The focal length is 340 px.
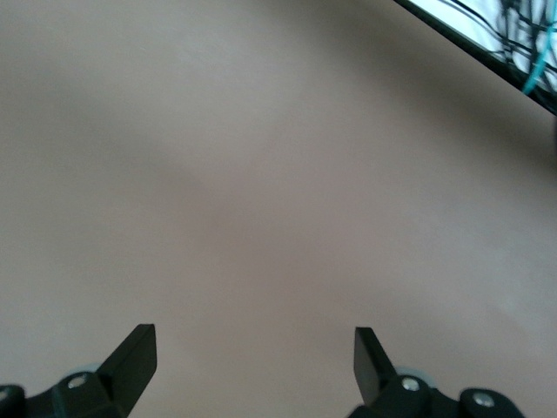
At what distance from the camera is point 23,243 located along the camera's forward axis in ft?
2.079

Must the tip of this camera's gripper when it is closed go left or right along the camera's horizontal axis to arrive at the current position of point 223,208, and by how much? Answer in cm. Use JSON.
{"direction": "left", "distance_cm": 8.8}

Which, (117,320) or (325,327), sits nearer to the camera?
(325,327)

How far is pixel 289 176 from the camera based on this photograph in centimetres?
55.9

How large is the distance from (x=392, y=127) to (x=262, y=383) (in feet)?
1.633

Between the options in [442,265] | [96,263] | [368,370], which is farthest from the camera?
[96,263]

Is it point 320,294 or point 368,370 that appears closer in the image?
point 368,370

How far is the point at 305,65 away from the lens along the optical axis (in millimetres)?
534

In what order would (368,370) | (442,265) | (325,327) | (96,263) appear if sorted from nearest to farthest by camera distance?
(368,370) < (442,265) < (325,327) < (96,263)

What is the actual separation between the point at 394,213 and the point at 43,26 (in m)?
0.683

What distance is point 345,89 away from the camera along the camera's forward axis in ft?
1.743

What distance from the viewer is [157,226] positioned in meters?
0.597

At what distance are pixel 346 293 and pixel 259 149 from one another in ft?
0.932

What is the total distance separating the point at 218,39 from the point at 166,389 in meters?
0.635

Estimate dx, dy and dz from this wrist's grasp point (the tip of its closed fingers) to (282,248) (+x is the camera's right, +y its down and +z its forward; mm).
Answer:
(14, 5, 411)

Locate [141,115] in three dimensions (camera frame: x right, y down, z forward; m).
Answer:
(-0.240, -0.164, 0.577)

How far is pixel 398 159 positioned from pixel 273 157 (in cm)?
20.0

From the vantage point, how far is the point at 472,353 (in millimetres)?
557

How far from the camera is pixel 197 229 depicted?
1.932ft

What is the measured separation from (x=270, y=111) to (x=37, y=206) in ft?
1.533

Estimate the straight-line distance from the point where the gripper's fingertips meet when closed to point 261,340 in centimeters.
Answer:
46.9

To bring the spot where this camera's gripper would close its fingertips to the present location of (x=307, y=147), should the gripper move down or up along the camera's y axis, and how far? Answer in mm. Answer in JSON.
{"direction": "up", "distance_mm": 162}

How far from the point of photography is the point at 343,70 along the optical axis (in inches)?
20.79

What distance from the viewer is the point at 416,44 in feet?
1.674

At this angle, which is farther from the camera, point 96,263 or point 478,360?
point 96,263

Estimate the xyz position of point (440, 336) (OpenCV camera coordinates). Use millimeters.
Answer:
(268, 211, 561)

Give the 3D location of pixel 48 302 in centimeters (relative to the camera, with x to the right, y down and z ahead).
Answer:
(-44.8, 17.7, 64.2)
